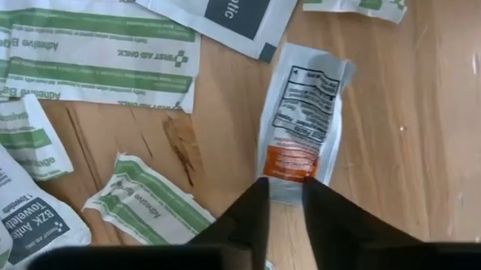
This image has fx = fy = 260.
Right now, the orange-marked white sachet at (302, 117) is 30 millimetres from the gripper tips.
